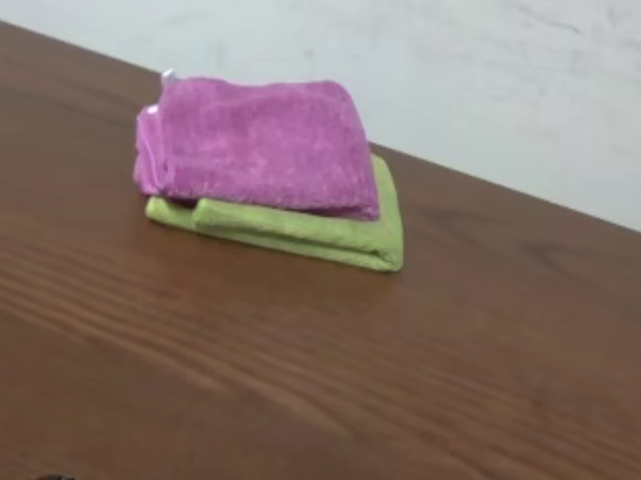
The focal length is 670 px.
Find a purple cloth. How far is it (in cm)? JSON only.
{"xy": [240, 143], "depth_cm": 44.0}
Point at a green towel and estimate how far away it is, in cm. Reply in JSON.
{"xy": [354, 243], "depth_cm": 44.1}
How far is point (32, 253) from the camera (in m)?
0.377
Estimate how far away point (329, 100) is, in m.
0.483
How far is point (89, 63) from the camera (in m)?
0.614
